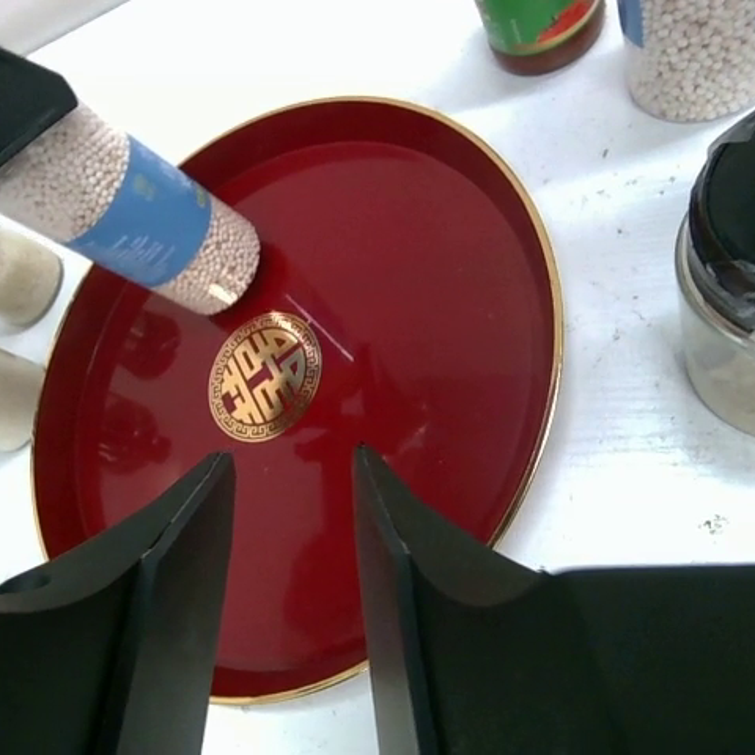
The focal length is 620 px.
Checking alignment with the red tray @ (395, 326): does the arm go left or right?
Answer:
right
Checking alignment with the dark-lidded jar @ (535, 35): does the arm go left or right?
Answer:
right
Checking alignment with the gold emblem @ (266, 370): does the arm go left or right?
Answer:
left
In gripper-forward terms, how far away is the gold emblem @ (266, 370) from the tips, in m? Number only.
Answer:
0.131
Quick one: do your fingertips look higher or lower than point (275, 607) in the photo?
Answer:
Higher
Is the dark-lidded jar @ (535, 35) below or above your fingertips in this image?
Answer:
Above
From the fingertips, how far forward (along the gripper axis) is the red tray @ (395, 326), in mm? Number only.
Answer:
125
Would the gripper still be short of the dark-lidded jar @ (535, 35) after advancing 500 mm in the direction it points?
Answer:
No
